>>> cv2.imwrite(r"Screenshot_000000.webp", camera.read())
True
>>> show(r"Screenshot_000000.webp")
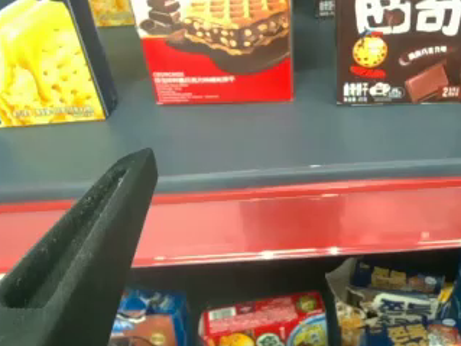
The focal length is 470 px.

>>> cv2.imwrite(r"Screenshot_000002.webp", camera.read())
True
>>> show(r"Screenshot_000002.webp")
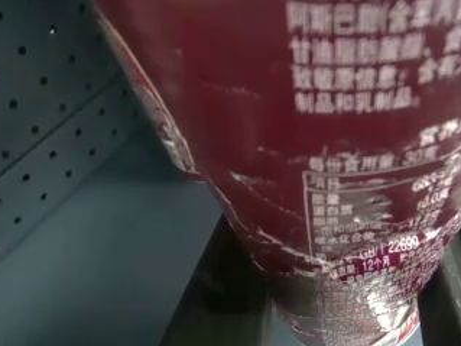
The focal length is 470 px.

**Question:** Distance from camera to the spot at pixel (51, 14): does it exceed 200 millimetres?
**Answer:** yep

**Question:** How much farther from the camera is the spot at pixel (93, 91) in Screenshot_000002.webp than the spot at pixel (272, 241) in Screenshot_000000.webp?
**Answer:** 116 millimetres

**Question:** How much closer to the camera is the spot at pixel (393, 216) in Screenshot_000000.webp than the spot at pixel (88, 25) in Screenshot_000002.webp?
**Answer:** 107 millimetres

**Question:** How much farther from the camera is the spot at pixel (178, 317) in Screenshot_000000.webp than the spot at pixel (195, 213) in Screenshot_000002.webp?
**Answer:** 201 millimetres

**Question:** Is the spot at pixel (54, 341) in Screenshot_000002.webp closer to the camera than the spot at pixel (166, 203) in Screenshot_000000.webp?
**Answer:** nope

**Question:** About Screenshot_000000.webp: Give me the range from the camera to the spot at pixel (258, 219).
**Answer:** 256 millimetres

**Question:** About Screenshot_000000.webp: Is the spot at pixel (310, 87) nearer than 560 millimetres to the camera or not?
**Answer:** yep

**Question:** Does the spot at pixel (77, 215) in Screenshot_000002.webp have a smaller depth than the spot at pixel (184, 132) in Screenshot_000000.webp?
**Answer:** nope

